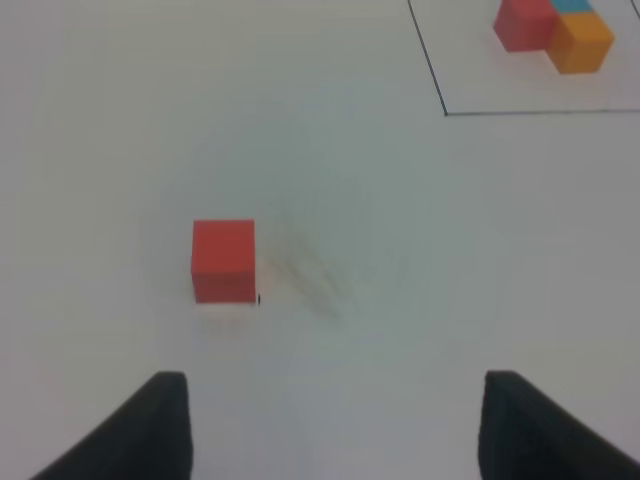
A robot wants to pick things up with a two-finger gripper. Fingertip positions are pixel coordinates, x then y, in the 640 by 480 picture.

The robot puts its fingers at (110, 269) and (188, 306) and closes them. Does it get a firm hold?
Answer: No

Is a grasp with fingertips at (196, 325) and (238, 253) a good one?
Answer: No

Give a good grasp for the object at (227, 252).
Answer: [[180, 270], [271, 269]]

